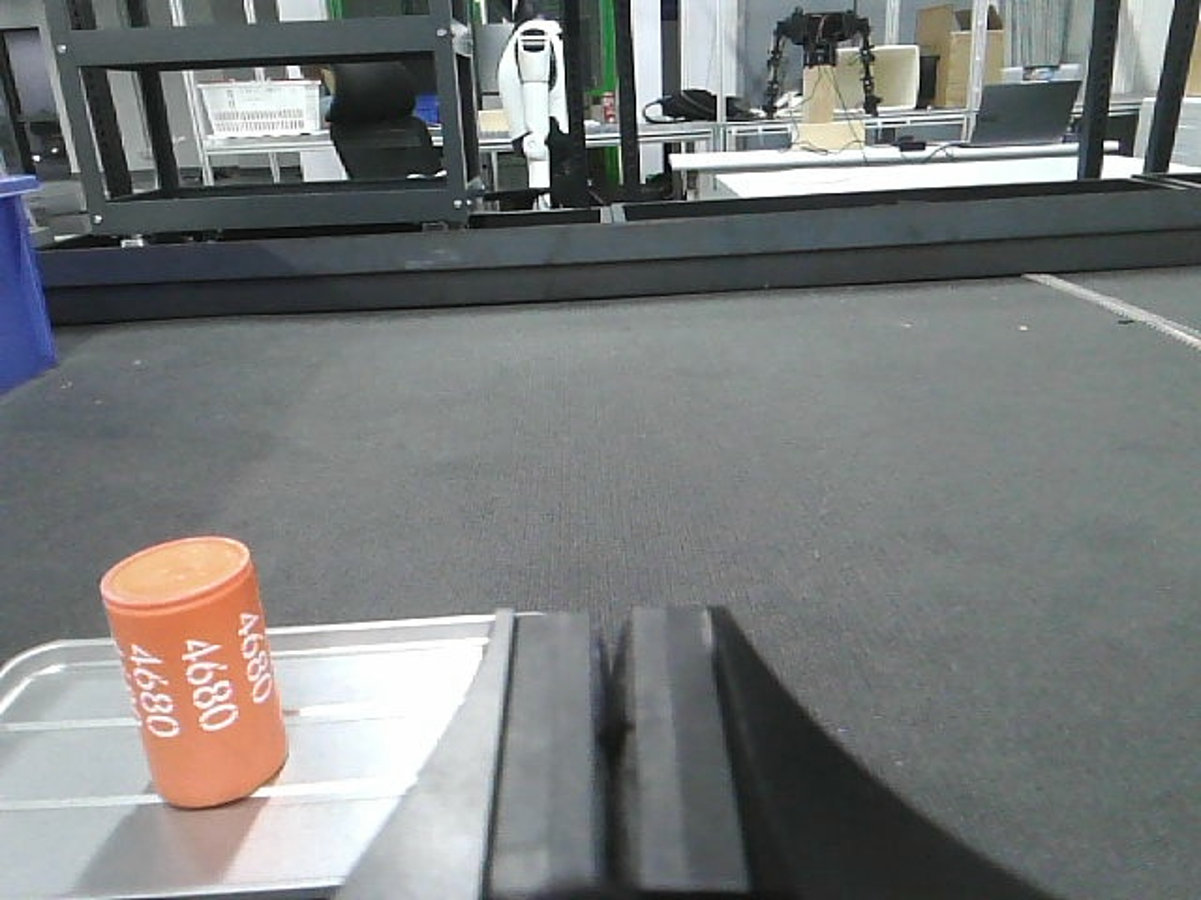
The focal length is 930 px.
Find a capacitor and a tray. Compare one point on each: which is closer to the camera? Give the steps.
Capacitor: at (194, 670), depth: about 29.6 cm
Tray: at (376, 741), depth: about 34.2 cm
Depths: 29.6 < 34.2
Answer: capacitor
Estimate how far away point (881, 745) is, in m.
0.33
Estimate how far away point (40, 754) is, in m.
0.34
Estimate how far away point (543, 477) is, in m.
0.57
